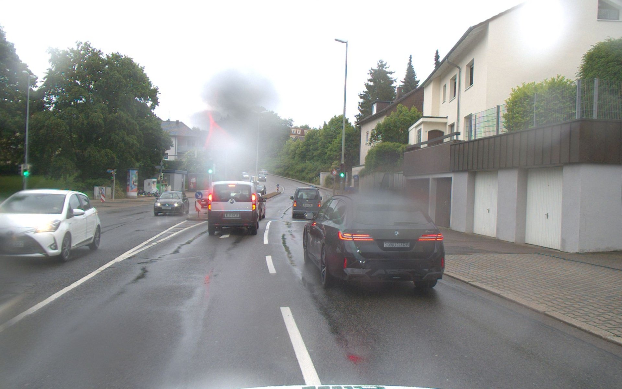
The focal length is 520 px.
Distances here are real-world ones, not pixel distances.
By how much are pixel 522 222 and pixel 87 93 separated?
174ft

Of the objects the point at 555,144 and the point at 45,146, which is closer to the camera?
the point at 555,144

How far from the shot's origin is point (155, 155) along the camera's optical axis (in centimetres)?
7165

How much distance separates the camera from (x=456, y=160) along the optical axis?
21695 millimetres

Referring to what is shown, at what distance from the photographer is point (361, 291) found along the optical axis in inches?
289

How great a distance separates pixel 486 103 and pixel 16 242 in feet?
67.7

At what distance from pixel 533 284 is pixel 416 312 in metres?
2.66

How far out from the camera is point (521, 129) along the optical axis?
17619 mm

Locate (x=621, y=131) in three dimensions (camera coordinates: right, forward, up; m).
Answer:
(8.07, 13.83, 1.50)

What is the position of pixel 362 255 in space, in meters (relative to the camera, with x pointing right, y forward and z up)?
(0.65, 7.36, -0.86)

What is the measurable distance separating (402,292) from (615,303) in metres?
2.92

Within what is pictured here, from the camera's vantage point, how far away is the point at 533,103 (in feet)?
56.5

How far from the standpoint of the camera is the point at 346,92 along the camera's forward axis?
31711mm

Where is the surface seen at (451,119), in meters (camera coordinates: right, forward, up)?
(8.30, 32.11, 4.20)

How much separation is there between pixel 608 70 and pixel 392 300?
1174 centimetres

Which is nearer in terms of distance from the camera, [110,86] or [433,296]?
[433,296]

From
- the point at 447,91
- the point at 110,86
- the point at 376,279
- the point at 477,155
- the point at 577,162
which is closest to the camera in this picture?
the point at 376,279

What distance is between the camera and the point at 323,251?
7.61 meters

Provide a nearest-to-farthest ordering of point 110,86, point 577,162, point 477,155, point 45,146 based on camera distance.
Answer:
point 577,162 → point 477,155 → point 45,146 → point 110,86

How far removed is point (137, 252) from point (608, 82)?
1376 cm

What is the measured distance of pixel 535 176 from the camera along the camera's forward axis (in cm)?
1674

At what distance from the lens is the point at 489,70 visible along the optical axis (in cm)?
2477

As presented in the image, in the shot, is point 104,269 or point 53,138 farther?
point 53,138
